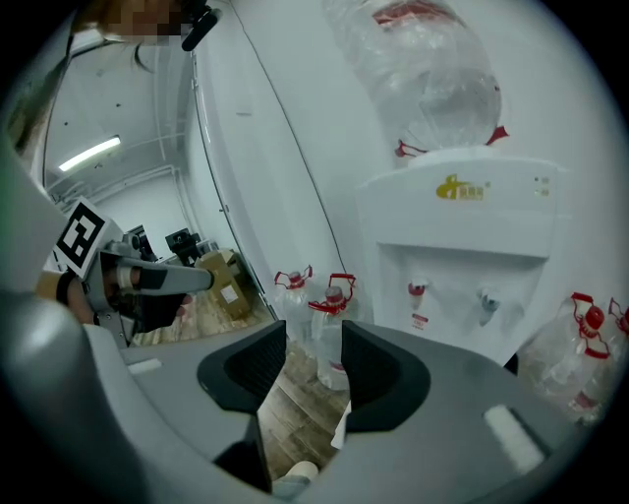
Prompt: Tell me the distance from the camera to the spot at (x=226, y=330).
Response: 118.7 cm

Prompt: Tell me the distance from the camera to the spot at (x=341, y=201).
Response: 54.6 cm

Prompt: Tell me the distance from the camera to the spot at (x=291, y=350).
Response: 86.3 cm

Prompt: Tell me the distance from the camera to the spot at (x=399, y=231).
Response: 19.5 cm

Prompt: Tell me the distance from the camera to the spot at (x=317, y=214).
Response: 65.0 cm

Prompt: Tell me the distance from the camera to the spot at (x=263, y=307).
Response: 140.8 cm

